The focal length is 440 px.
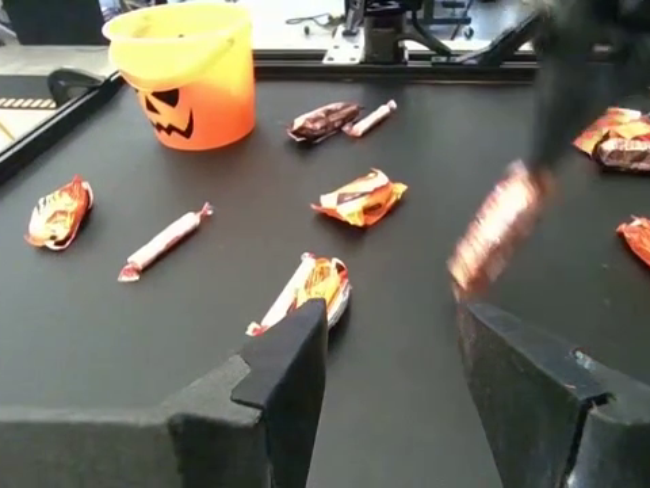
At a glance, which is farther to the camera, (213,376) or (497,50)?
(497,50)

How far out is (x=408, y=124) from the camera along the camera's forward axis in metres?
0.493

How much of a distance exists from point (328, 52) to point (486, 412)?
2.064 ft

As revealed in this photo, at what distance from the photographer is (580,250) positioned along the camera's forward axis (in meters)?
0.321

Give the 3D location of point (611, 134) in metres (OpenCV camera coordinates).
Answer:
(0.284, -0.108, 0.416)

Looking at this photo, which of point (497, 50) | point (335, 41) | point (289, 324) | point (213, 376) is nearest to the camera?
point (213, 376)

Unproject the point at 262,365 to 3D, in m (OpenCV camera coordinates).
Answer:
(-0.010, 0.020, 0.071)

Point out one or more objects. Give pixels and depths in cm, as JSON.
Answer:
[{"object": "brown-red candy bar", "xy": [497, 232], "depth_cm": 26.0}]

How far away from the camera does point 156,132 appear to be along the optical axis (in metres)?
0.492

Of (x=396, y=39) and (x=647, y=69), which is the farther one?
(x=396, y=39)

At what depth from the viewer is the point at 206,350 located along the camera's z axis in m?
0.278

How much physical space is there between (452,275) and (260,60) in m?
0.487

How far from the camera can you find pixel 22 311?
31.6 cm

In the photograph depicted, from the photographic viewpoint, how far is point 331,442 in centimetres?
22.7

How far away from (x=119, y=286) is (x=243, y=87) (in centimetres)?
24.6

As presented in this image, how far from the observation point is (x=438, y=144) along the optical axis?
1.489 ft

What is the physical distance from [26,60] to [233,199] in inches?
161.07

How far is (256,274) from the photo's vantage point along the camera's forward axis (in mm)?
327
